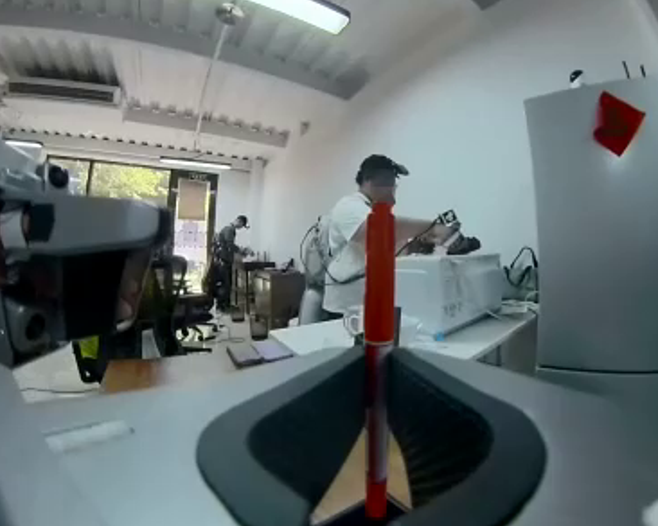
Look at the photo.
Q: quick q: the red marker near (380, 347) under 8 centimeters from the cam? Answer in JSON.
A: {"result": false}
